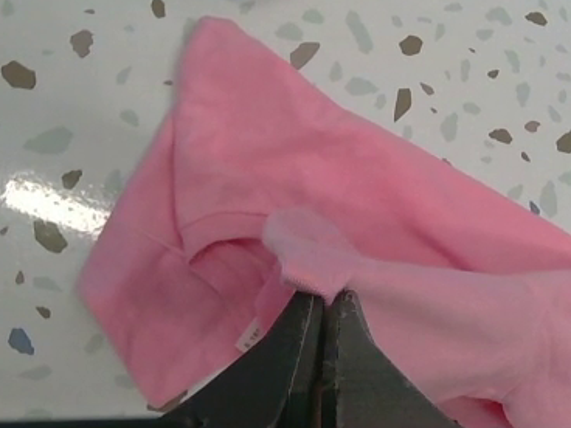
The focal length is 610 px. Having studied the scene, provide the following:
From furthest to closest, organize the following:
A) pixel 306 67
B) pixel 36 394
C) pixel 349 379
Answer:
pixel 306 67
pixel 36 394
pixel 349 379

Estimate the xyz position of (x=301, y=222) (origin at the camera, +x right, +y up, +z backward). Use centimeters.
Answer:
(1.0, -0.5, -34.6)

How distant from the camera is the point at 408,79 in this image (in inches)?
16.09

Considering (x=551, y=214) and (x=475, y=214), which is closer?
(x=475, y=214)

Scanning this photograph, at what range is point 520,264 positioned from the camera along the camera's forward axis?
0.37m

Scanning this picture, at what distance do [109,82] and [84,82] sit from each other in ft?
0.04

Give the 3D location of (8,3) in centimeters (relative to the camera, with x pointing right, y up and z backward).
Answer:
(-15.5, 11.9, -35.7)

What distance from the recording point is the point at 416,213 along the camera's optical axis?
0.36 m

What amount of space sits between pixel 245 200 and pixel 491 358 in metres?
0.16

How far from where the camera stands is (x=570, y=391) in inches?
13.62

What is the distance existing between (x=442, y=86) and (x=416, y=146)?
0.196 feet

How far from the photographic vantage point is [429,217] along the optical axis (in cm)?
36.4

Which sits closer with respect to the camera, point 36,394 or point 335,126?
point 36,394

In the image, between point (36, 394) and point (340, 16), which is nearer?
point (36, 394)

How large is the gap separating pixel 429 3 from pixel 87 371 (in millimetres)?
325

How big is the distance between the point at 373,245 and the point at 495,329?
3.53 inches

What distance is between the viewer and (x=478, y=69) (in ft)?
1.39

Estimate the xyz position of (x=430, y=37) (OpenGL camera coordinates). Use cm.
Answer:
(10.3, 12.5, -41.9)

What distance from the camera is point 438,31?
0.42m

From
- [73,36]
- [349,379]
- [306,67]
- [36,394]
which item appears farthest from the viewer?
[306,67]

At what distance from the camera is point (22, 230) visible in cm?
33.7

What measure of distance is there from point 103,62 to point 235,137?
0.09m

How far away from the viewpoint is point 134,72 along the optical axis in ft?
1.20
